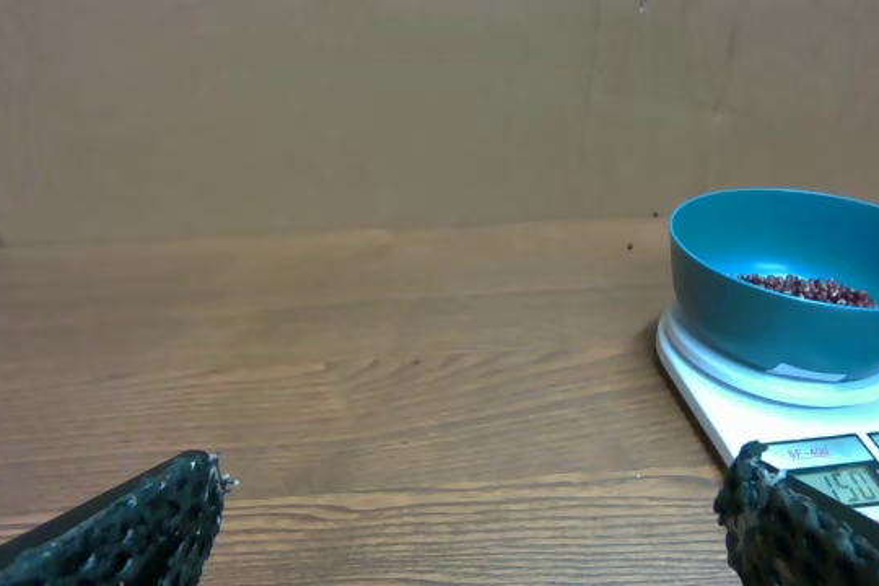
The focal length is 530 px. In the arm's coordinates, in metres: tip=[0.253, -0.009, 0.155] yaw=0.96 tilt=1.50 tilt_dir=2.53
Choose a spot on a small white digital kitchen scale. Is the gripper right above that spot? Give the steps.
Small white digital kitchen scale: pixel (876, 438)
Going straight down, the gripper lands: below the picture
Gap right in the picture ~ 0.220 m
Gap up in the picture ~ 0.146 m
Picture right, in the arm's axes = (cos(yaw), sin(yaw)) = (cos(0.96), sin(0.96)) = (0.574, 0.819)
Picture up, in the arm's axes = (-sin(yaw), cos(yaw)) = (-0.819, 0.574)
Move = gap right * picture right + gap up * picture up = 0.220 * (0.574, 0.819) + 0.146 * (-0.819, 0.574) = (0.007, 0.264) m
Target = tip + move = (0.253, -0.009) + (0.007, 0.264) = (0.260, 0.255) m
Length of the move = sqrt(0.007**2 + 0.264**2) = 0.264 m
Lined up (within 0.02 m)? 0.264 >= 0.02, so no
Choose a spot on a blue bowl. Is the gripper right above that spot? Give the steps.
Blue bowl: pixel (808, 235)
Going straight down, the gripper lands: below the picture
Gap right in the picture ~ 0.245 m
Gap up in the picture ~ 0.296 m
Picture right, in the arm's axes = (cos(yaw), sin(yaw)) = (cos(0.96), sin(0.96)) = (0.574, 0.819)
Picture up, in the arm's axes = (-sin(yaw), cos(yaw)) = (-0.819, 0.574)
Move = gap right * picture right + gap up * picture up = 0.245 * (0.574, 0.819) + 0.296 * (-0.819, 0.574) = (-0.102, 0.371) m
Target = tip + move = (0.253, -0.009) + (-0.102, 0.371) = (0.151, 0.362) m
Length of the move = sqrt((-0.102)**2 + 0.371**2) = 0.385 m
Lined up (within 0.02 m)? 0.385 >= 0.02, so no
